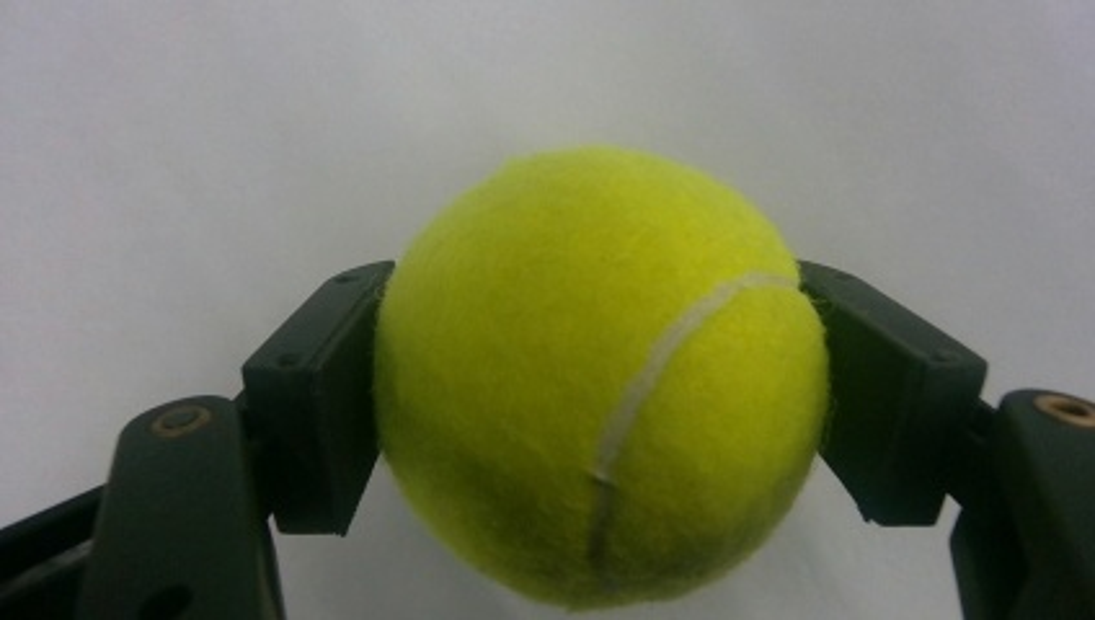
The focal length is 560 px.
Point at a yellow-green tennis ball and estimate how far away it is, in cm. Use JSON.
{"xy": [603, 362], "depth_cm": 6.3}
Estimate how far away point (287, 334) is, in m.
0.08
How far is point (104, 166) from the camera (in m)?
0.13
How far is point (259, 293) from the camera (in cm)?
13.6
